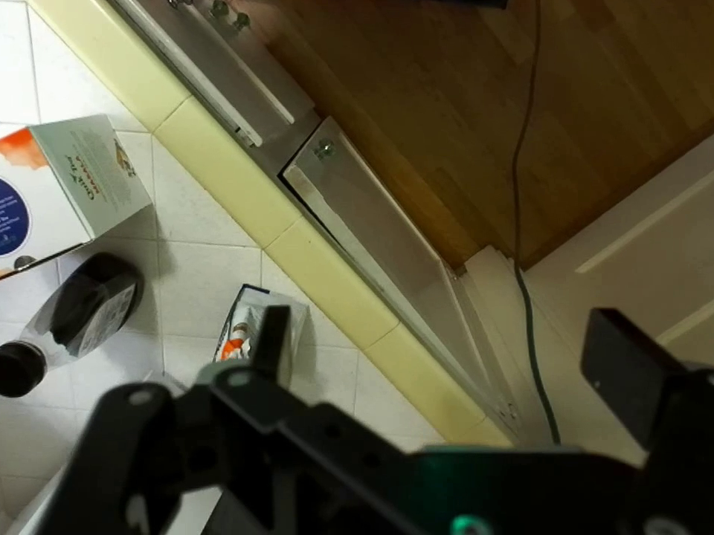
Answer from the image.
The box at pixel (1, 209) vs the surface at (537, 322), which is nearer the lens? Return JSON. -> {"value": "box at pixel (1, 209)"}
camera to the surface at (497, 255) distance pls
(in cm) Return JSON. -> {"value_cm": 146.7}
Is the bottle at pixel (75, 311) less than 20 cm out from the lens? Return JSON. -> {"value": false}
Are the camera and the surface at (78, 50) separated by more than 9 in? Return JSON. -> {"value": true}
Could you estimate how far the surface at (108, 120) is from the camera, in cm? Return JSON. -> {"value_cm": 51.5}
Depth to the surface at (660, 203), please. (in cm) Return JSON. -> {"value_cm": 130.4}
